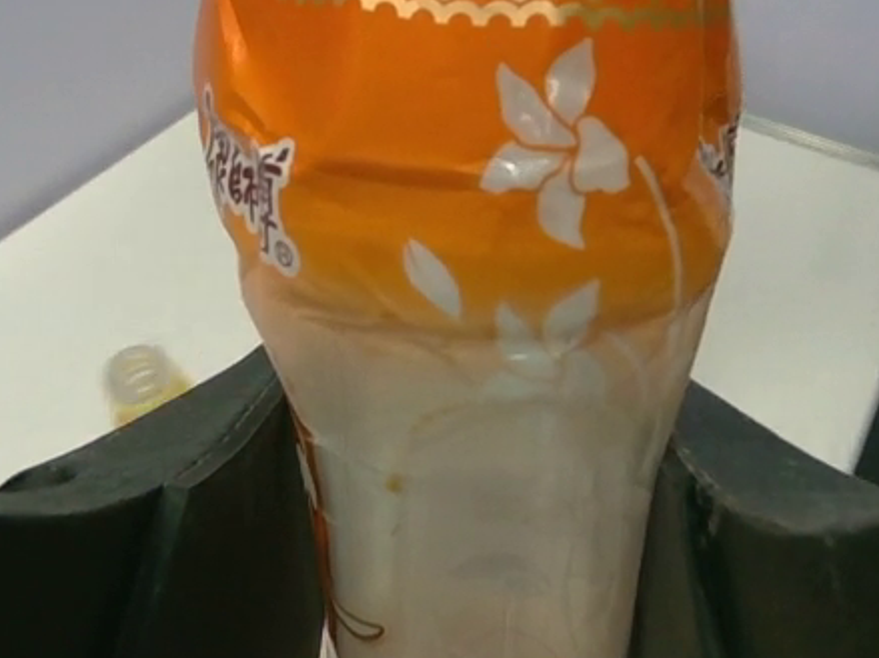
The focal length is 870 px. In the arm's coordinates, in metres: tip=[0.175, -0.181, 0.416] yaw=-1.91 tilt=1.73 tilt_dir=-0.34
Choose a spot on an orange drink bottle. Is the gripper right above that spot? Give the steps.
Orange drink bottle: pixel (469, 189)
Going straight down, the gripper lands: below the picture
Error right in the picture ≈ 0.002 m
Error up in the picture ≈ -0.052 m (as if seen from straight overhead; perspective puts the point's pixel above the landing spot)
Picture right, in the arm's axes = (cos(yaw), sin(yaw)) = (cos(-1.91), sin(-1.91)) = (-0.333, -0.943)
Picture up, in the arm's axes = (-sin(yaw), cos(yaw)) = (0.943, -0.333)
Move = error right × picture right + error up × picture up = 0.002 × (-0.333, -0.943) + (-0.052) × (0.943, -0.333) = (-0.050, 0.015) m
Target = tip + move = (0.175, -0.181) + (-0.050, 0.015) = (0.125, -0.166) m
Length of the move = √((-0.050)² + 0.015²) = 0.052 m
Lined up (within 0.02 m)? 0.052 ≥ 0.02, so no
